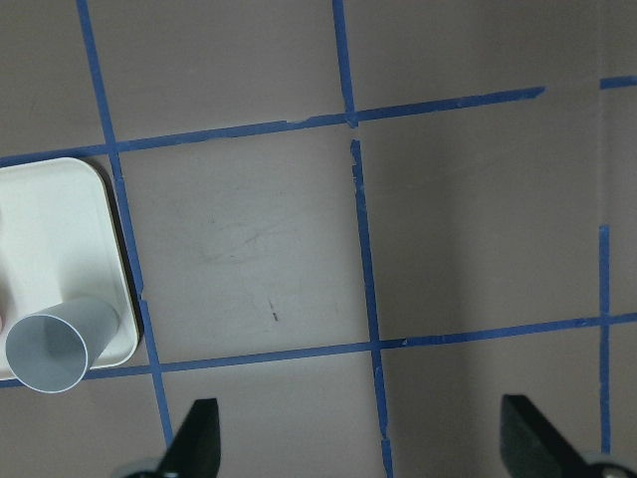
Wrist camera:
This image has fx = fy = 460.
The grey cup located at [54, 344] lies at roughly 46.6 cm from the camera.
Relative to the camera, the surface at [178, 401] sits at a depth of 51.4 cm.
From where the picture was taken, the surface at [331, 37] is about 43.5 cm away.
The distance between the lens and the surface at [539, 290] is 47.9 cm.
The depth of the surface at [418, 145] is 45.3 cm.
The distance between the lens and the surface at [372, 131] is 45.1 cm.
